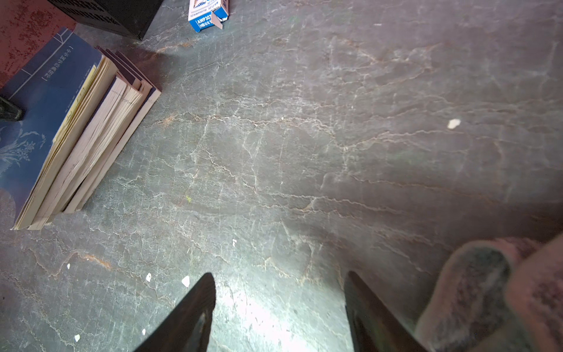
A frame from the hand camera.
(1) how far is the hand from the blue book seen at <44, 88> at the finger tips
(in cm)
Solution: 26.8
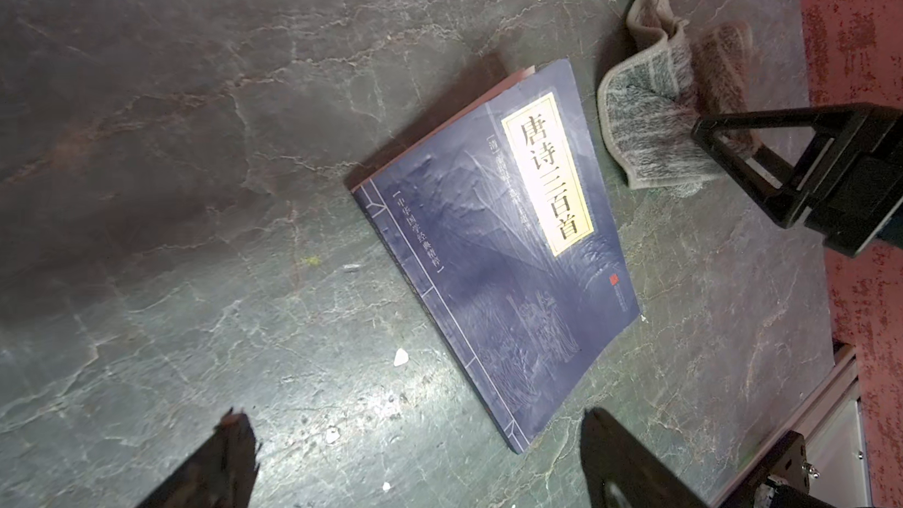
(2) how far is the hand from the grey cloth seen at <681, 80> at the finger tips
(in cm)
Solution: 30.4
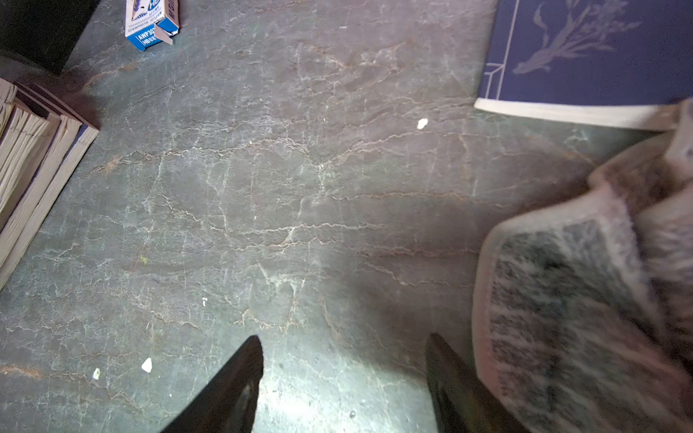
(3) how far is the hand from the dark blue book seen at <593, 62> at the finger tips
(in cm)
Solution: 17.5
